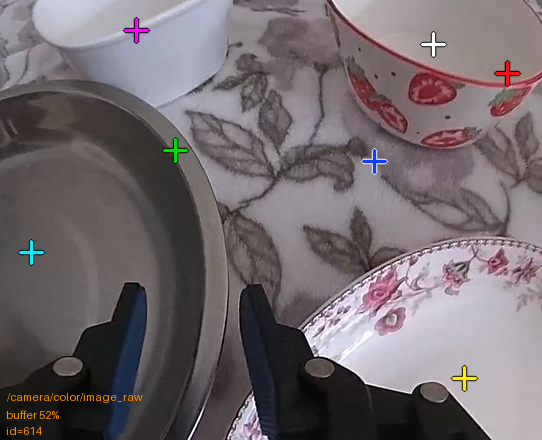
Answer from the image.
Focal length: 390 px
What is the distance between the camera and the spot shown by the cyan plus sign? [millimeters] Approx. 164 millimetres.
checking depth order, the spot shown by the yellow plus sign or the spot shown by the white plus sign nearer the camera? The spot shown by the yellow plus sign.
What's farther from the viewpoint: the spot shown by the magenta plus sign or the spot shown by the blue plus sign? The spot shown by the blue plus sign.
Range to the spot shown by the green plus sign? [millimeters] Approx. 146 millimetres.
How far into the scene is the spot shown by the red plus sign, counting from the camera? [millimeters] Approx. 172 millimetres.
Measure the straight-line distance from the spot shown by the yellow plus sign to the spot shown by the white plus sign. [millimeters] Approx. 188 millimetres.
